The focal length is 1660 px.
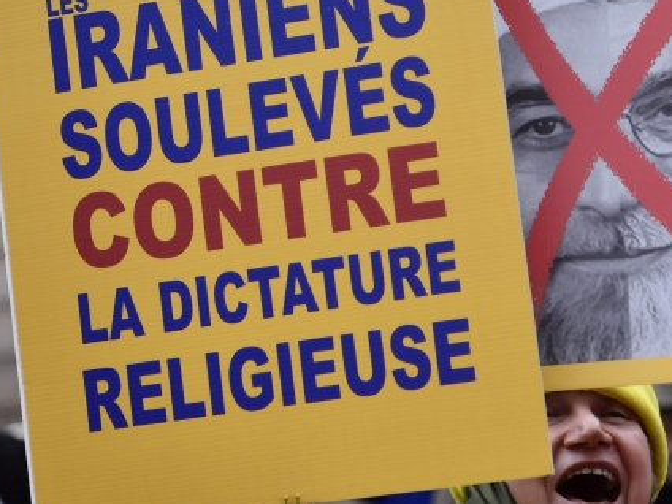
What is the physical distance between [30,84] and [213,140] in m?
0.27

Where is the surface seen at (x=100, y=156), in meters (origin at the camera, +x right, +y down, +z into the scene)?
(-0.32, -0.13, 2.32)

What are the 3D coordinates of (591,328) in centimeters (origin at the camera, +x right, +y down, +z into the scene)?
(35, 11, 226)

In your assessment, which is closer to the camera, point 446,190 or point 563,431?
point 446,190

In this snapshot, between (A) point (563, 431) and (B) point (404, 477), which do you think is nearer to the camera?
(B) point (404, 477)

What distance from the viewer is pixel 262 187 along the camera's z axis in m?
2.29

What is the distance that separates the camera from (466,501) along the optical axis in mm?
2789

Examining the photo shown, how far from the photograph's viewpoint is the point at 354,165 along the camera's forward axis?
2.26 metres

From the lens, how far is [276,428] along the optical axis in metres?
2.25

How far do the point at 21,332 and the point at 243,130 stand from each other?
0.41 m

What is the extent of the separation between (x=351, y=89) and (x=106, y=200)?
37 centimetres

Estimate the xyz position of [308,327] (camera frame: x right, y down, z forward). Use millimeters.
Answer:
(-37, 101, 2253)

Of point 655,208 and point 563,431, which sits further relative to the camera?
point 563,431

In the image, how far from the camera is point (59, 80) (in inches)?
91.9

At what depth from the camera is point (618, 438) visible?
2671 mm

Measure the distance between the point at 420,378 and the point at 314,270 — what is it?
0.21 meters

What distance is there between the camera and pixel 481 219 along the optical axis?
7.23ft

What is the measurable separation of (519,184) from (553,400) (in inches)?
20.9

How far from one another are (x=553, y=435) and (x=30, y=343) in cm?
87

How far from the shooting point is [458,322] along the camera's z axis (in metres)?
2.20

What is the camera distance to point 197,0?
7.59ft
